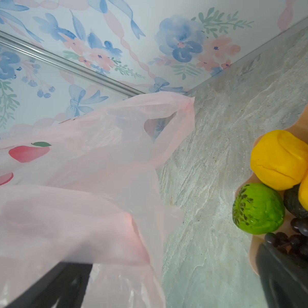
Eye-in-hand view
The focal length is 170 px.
(1) Please say if the yellow fruit at pixel (x=280, y=160) is on the left or right of the tool.
Solution: right
(2) In gripper-forward terms, how far away is the yellow fruit at pixel (x=280, y=160) from the tips (inches)? Digits only.
Solution: 5.2
